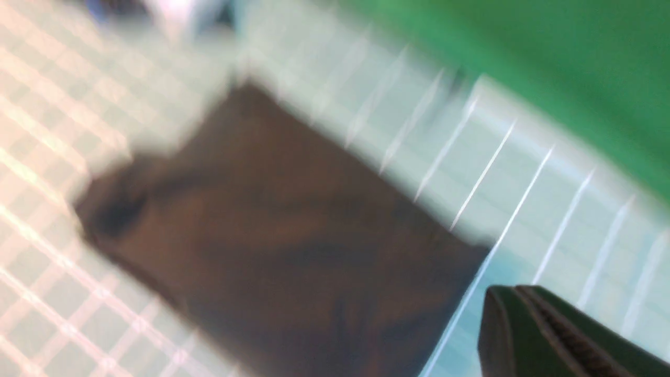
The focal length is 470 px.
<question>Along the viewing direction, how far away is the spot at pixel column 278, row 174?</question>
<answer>Roughly 19.9 in from the viewpoint.</answer>
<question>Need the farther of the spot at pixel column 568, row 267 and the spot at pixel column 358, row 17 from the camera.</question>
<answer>The spot at pixel column 358, row 17.</answer>
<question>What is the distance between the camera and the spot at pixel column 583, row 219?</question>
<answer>20.6 in from the camera.</answer>
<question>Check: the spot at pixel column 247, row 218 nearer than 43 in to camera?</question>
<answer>Yes</answer>
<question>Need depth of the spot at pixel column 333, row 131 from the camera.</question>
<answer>Looks like 20.9 in.</answer>
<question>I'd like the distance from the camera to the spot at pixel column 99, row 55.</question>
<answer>Maybe 21.5 in.</answer>
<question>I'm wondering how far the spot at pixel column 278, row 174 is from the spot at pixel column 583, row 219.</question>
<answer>Approximately 13.2 in.</answer>
